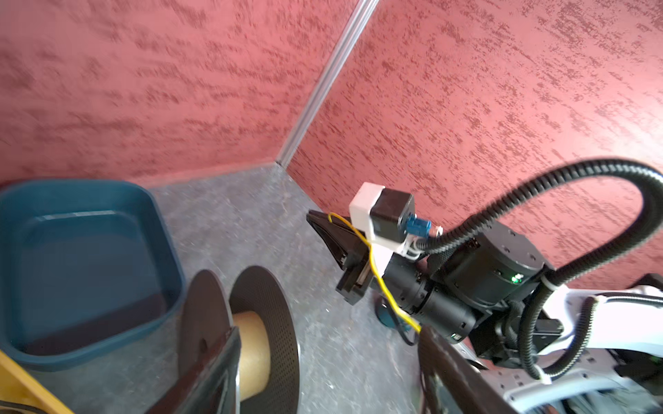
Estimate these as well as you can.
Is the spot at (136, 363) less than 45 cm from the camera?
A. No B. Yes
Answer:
B
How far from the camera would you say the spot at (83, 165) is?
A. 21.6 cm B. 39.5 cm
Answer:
B
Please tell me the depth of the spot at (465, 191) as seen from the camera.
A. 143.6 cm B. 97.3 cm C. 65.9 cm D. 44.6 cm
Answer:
C
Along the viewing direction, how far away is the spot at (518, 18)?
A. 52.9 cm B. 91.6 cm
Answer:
A
